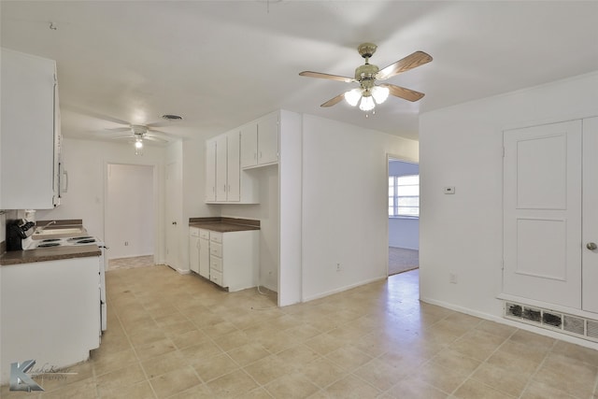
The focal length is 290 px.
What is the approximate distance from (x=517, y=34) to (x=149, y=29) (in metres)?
2.45

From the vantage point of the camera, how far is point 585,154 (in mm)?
2645

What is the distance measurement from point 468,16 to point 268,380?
2.77 metres

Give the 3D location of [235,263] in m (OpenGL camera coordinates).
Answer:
(-0.92, -0.94, -4.28)

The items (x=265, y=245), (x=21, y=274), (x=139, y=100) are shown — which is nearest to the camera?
(x=21, y=274)

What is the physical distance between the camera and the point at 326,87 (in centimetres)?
290

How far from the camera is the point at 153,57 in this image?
2.29 meters

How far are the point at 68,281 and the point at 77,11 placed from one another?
194 centimetres

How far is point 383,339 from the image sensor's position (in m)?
2.78

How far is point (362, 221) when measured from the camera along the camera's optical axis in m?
4.55

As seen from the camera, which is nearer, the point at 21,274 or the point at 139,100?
the point at 21,274

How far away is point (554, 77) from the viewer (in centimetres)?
269

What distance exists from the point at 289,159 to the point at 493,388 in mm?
2891

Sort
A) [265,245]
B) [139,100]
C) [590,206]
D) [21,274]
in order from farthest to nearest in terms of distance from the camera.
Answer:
[265,245], [139,100], [590,206], [21,274]

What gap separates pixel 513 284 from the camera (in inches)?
121

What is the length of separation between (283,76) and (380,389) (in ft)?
8.56

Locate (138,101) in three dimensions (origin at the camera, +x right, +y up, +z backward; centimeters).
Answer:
(-178, 109, -326)

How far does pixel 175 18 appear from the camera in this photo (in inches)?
71.3

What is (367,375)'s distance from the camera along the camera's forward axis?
2219mm

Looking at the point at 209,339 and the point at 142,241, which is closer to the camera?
the point at 209,339

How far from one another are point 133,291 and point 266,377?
2.96 m

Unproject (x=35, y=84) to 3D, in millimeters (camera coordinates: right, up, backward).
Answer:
(-1981, 862, -2205)

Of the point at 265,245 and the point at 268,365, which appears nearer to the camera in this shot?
the point at 268,365
